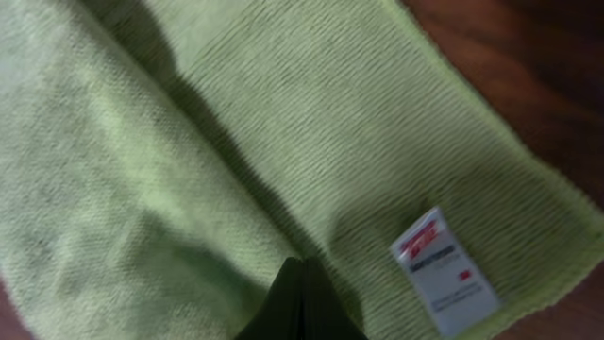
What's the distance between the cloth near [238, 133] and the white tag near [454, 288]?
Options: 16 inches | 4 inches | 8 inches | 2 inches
4 inches
